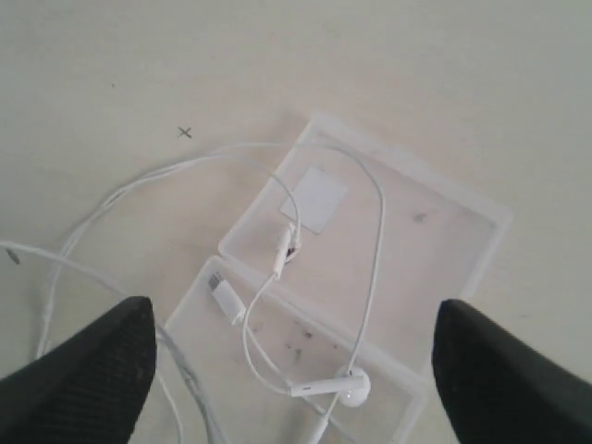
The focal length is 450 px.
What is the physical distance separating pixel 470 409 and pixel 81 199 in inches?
8.40

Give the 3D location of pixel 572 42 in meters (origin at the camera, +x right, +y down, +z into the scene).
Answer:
(0.169, -0.099, 0.280)

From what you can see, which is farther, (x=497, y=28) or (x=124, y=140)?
(x=497, y=28)

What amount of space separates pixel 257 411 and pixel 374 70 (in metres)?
0.196

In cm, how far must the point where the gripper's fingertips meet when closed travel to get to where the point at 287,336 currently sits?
9.8

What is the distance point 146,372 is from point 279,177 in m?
0.147

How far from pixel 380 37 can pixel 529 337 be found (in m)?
0.188

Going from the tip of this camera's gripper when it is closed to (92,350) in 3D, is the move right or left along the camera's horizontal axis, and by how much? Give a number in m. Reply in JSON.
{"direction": "left", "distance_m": 0.038}

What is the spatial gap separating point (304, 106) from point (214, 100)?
53 mm

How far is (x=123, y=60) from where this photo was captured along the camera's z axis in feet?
0.919

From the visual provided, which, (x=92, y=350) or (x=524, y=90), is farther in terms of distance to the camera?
(x=524, y=90)

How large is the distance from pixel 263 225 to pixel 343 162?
5.6cm

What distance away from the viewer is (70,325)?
0.217 meters

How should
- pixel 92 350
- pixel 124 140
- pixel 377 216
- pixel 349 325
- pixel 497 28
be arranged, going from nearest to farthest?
1. pixel 92 350
2. pixel 349 325
3. pixel 377 216
4. pixel 124 140
5. pixel 497 28

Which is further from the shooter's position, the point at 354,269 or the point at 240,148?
the point at 240,148

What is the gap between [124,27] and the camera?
29.1cm

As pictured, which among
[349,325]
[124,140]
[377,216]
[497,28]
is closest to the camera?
[349,325]

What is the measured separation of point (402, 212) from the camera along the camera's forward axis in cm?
23.7

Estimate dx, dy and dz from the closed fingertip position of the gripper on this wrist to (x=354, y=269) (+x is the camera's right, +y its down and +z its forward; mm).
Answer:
(30, 0, 105)

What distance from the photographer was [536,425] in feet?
0.247

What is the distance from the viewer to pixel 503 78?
0.270 m

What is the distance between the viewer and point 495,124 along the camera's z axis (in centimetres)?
25.7

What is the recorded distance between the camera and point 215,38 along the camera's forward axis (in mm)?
286

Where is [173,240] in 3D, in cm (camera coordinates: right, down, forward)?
(-6.2, 1.8, 23.3)

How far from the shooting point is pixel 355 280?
22.3cm

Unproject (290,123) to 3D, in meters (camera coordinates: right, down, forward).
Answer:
(-0.002, -0.046, 0.260)

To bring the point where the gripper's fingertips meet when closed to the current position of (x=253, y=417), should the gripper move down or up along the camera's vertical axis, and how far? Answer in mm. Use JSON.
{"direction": "down", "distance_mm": 61}
